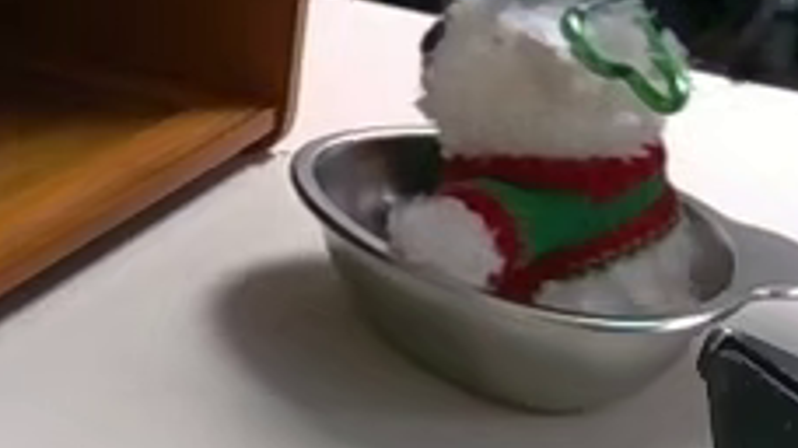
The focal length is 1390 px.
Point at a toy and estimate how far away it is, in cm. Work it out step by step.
Location: (558, 82)
Edge pixels: (429, 56), (676, 110)
Apparent span = √((676 − 429)² + (110 − 56)²) = 253 px
Actual span ≈ 6.8 cm
Depth = focal length × actual span / apparent span = 1390 × 6.8 / 253 = 37.4 cm
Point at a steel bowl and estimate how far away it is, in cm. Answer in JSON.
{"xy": [516, 355], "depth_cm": 36.2}
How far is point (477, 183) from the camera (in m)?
0.386
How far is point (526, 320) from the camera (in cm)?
35.1
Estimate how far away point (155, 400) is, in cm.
36.6
